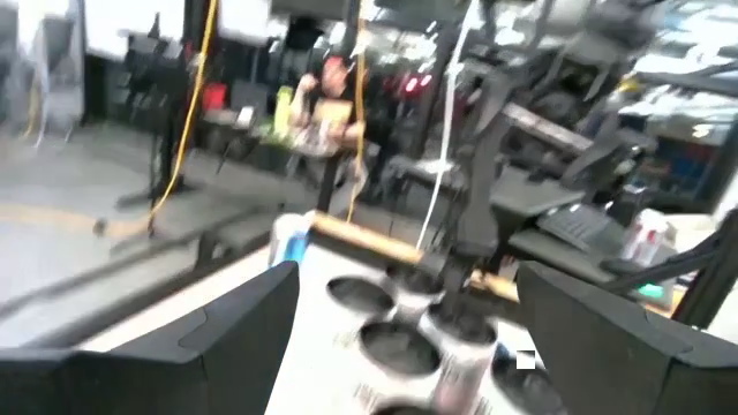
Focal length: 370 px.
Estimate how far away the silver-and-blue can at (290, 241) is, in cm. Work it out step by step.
Actual size: about 5.0 cm
Opposite edges: (271, 239), (307, 243)
Size in the image = sqrt((307 - 271)^2 + (243 - 239)^2) = 36 px
Distance = focal length * actual size / size in the image = 370 * 5.0 / 36 = 51.4 cm
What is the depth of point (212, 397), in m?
0.061
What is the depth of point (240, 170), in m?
3.801
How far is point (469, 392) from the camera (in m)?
0.251
